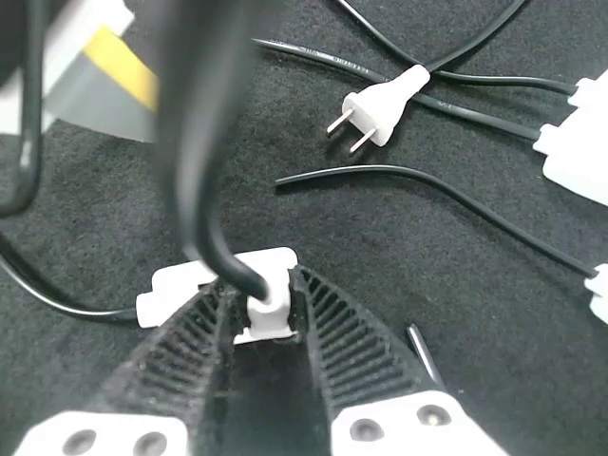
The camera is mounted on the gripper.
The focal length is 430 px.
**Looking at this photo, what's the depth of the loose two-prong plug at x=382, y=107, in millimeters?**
about 172mm

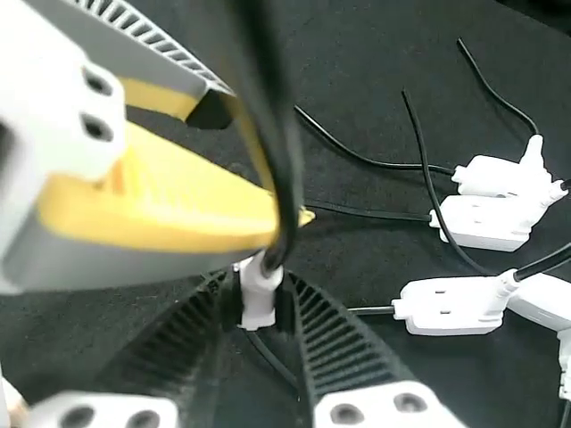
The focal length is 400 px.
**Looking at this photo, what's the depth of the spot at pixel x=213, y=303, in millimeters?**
about 107mm

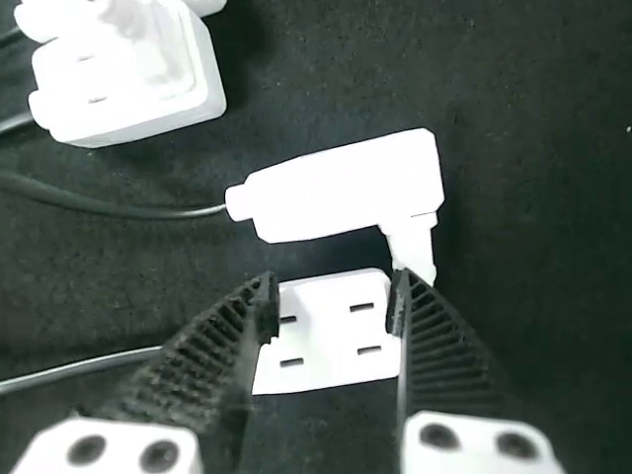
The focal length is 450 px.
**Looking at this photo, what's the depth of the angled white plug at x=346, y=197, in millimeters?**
about 112mm

